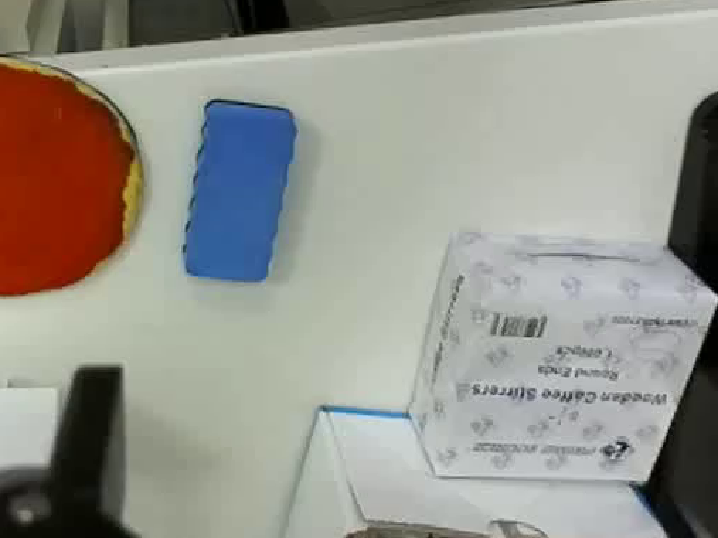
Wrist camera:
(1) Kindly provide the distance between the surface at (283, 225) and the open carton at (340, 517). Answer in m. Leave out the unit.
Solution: 0.187
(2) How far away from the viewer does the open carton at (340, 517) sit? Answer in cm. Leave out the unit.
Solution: 65.5
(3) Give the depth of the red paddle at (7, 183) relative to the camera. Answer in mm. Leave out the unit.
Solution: 577
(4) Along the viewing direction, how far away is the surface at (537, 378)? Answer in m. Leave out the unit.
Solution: 0.668
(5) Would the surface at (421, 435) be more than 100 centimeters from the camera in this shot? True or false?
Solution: false
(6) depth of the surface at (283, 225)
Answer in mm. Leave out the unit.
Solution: 645
